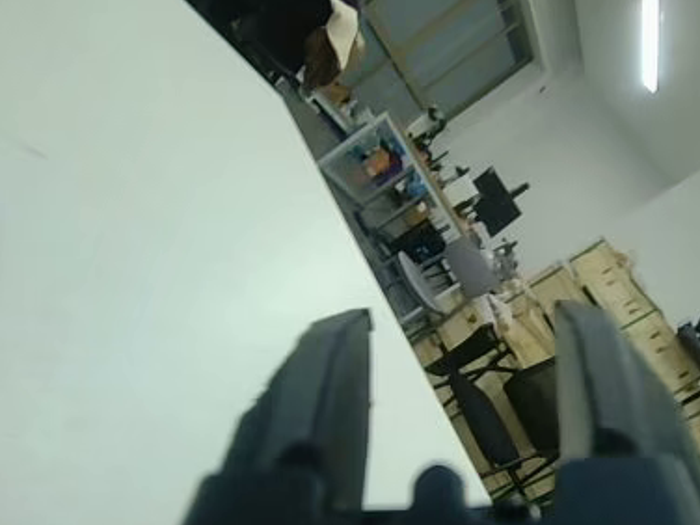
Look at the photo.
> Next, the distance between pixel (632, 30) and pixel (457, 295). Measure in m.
2.669 m.
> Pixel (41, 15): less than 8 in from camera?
Nope.
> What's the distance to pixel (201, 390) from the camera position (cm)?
30.4 cm.
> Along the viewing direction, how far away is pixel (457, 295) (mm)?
3042 mm.
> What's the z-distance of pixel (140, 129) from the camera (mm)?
444 mm.
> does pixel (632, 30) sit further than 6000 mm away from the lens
Nope.
